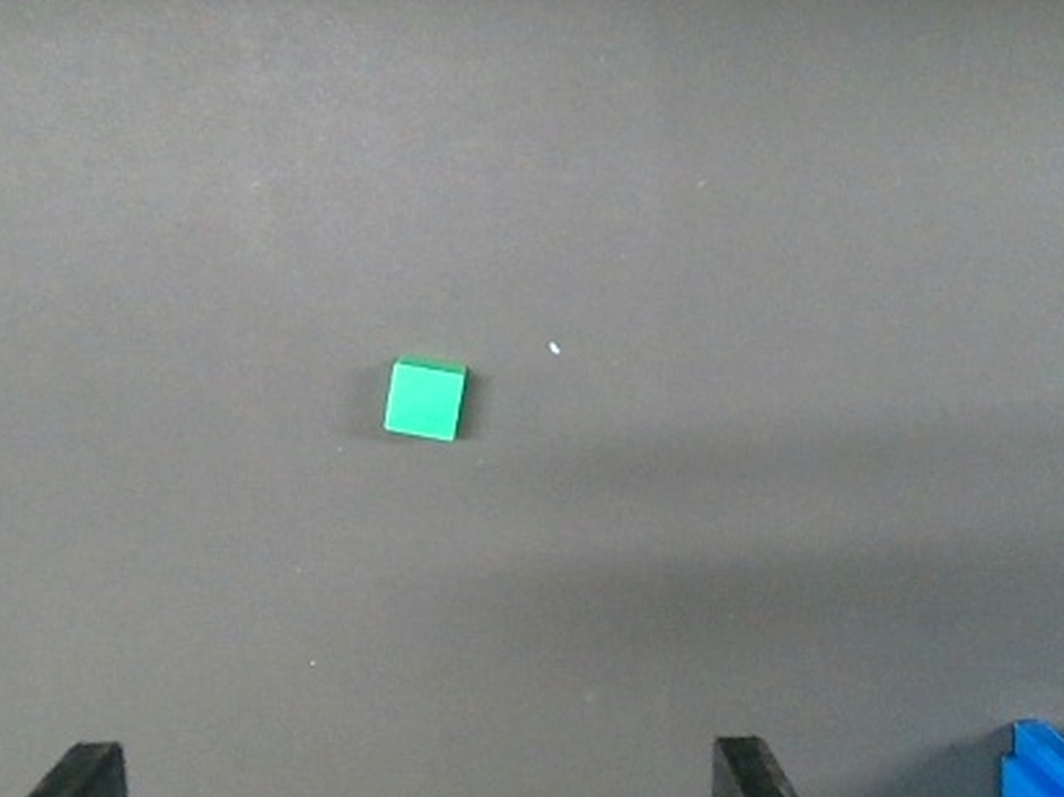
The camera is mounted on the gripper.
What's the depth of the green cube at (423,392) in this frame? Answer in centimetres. ~51.8 centimetres.
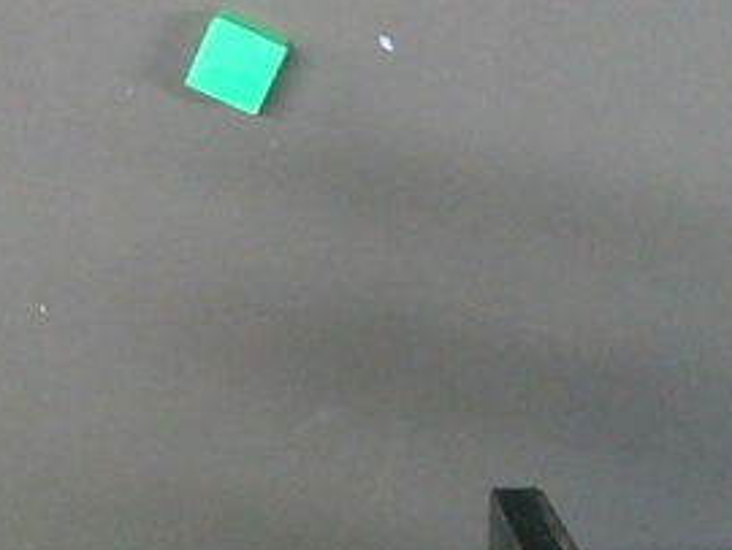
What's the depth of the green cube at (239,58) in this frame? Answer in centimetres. ~49.2 centimetres.
